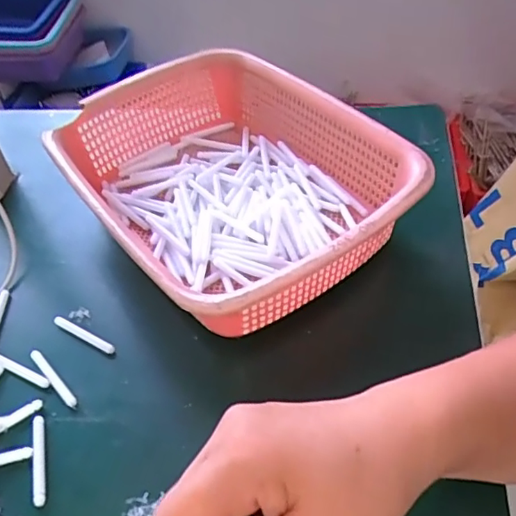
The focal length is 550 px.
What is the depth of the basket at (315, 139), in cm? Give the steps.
Opposite edges: (125, 79), (333, 287)
True size ~ 24.6 cm
Apparent size = sqrt((333 - 125)**2 + (287 - 79)**2) = 294 px
Depth = focal length * true size / apparent size = 550 * 24.6 / 294 = 46.0 cm
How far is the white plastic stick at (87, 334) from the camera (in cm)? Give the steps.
Opposite edges: (54, 318), (114, 352)
True size ~ 5.3 cm
Apparent size = sqrt((114 - 54)**2 + (352 - 318)**2) = 69 px
Depth = focal length * true size / apparent size = 550 * 5.3 / 69 = 42.2 cm
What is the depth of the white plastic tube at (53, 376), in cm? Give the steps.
Opposite edges: (32, 351), (76, 408)
True size ~ 5.1 cm
Apparent size = sqrt((76 - 32)**2 + (408 - 351)**2) = 72 px
Depth = focal length * true size / apparent size = 550 * 5.1 / 72 = 39.0 cm
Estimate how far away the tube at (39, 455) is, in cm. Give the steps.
Opposite edges: (39, 415), (39, 507)
True size ~ 5.9 cm
Apparent size = 507 - 415 = 92 px
Depth = focal length * true size / apparent size = 550 * 5.9 / 92 = 35.3 cm
